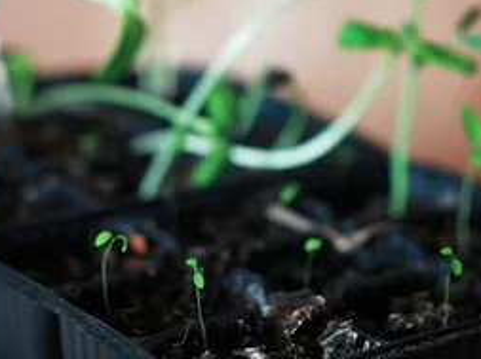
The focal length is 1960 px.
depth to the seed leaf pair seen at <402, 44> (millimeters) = 567
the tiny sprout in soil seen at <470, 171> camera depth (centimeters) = 57.9
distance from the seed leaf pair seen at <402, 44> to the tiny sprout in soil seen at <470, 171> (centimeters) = 4.5
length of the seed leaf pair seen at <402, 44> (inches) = 1.6
